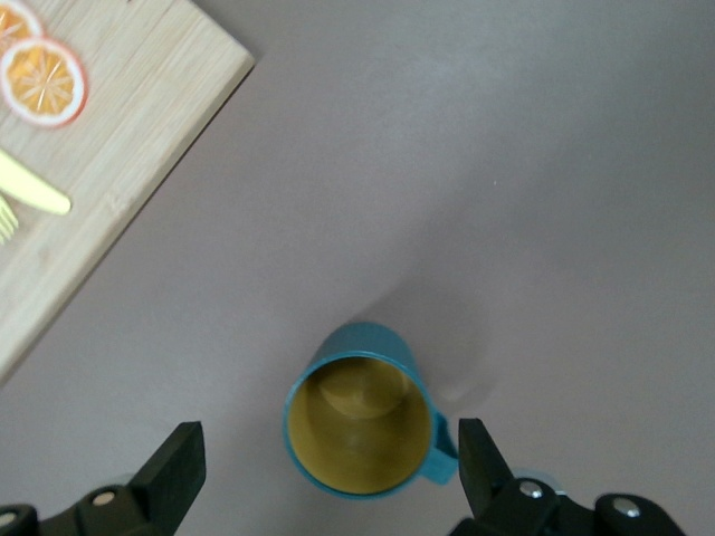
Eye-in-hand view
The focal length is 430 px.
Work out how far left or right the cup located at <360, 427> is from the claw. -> Right by 0.5 in
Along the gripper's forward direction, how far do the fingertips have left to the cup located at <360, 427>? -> Around 5.6 in
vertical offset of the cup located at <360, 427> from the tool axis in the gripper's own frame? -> Down by 2.8 in
